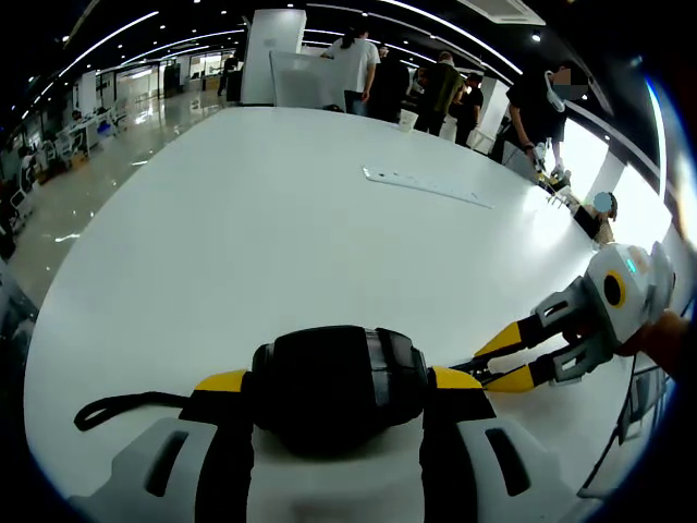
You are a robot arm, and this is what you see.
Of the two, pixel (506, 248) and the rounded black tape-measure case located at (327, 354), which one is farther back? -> pixel (506, 248)
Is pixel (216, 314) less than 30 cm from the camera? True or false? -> true
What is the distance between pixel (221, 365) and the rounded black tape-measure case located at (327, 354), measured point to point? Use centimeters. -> 11.3 cm
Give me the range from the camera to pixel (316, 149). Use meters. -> 0.424 m
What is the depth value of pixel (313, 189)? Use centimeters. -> 31.4 cm
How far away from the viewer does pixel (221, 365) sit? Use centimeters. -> 13.8 cm
